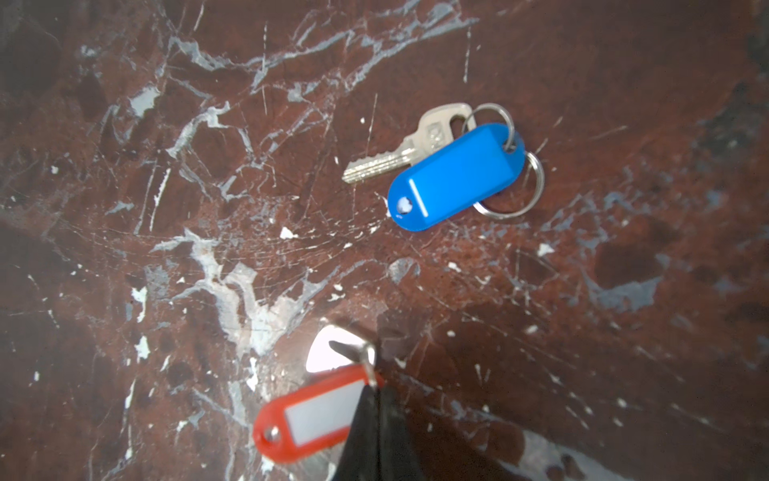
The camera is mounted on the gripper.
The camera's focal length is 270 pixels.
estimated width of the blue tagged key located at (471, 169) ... 2 centimeters
